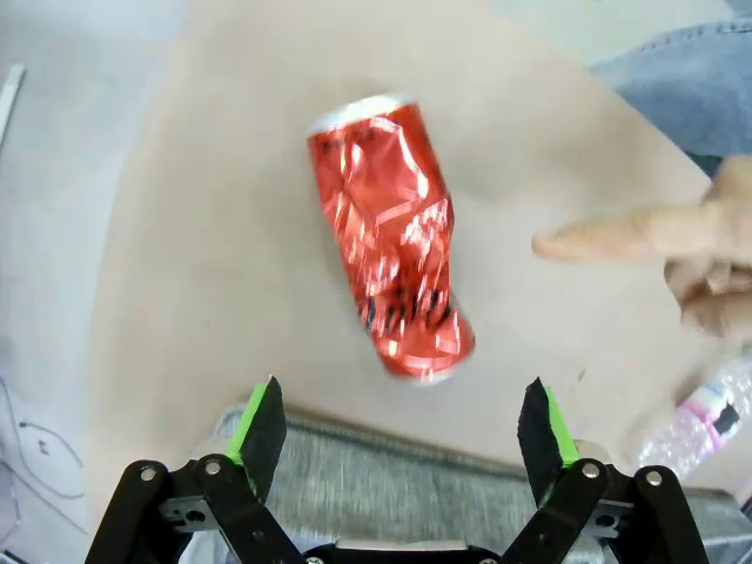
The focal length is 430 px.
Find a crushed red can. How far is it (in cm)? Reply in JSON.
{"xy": [382, 190], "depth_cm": 17.6}
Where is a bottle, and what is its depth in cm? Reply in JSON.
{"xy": [709, 417], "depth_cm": 25.9}
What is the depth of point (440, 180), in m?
0.181
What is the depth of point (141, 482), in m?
0.084
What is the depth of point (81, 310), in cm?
108.7
